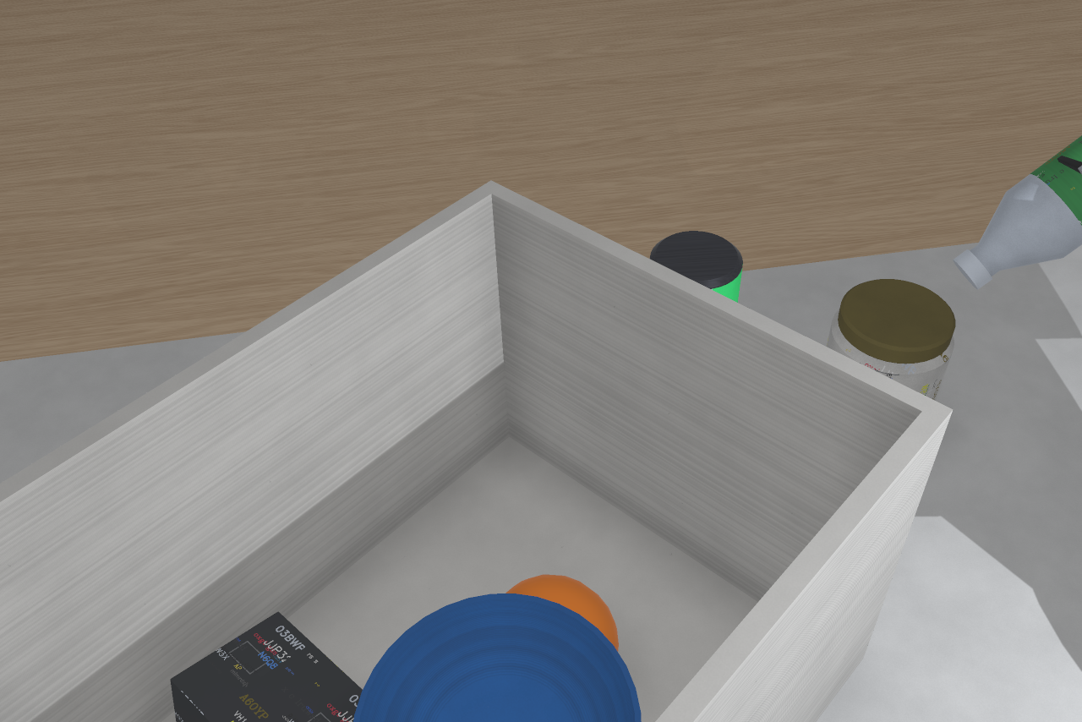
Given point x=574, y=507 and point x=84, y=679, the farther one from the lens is point x=574, y=507.
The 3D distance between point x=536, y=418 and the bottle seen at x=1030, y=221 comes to 39 cm.
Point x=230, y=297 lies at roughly 226 cm from the camera.
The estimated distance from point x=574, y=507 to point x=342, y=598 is 17 cm.
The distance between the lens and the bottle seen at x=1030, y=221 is 75 cm.
